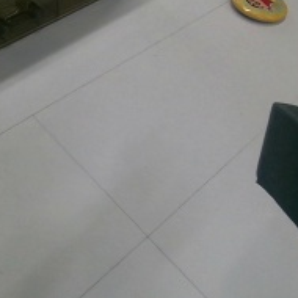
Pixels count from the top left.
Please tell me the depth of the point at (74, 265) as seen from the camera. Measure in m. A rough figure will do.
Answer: The depth is 0.15 meters.
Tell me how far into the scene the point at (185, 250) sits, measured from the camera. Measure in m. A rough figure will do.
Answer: Around 0.16 meters.
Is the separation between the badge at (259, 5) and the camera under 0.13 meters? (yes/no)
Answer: no
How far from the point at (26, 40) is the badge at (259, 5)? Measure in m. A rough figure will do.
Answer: Around 0.18 meters.
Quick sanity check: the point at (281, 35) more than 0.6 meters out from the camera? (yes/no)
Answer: no
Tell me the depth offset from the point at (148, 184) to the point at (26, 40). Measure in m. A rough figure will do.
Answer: Roughly 0.04 meters farther from the camera.
